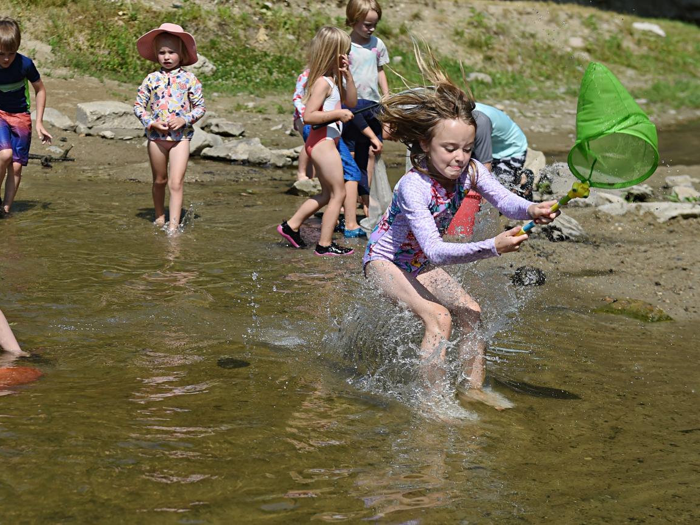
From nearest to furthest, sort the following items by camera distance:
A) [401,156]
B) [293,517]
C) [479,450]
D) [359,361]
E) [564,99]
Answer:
[293,517] < [479,450] < [359,361] < [401,156] < [564,99]

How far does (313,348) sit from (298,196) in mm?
4871

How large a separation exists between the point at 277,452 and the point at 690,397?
93.9 inches

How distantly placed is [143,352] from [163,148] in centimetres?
350

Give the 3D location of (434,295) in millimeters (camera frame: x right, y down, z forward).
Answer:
(450, 178, 4614)

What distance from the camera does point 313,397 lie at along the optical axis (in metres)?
4.23

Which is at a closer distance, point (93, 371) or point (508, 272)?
point (93, 371)

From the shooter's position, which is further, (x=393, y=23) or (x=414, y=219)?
(x=393, y=23)

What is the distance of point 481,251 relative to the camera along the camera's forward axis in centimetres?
399

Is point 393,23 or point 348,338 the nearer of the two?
point 348,338

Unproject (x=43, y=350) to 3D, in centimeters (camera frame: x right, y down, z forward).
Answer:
(-166, 47, 467)

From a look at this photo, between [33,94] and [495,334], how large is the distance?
9.77m

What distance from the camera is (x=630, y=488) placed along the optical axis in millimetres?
3518

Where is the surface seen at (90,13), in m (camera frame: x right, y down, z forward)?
(-4.69, -4.50, 15.56)

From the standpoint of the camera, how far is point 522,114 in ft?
54.2

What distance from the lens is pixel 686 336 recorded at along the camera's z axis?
5.80 meters

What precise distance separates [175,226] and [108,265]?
4.20 ft

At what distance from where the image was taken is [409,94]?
4.47 metres

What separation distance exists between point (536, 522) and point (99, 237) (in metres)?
5.22

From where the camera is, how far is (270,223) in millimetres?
8366

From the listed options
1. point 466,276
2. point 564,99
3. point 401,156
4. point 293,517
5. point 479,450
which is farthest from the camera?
point 564,99

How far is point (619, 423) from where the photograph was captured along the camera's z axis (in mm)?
4221

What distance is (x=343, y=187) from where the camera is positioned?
737 cm
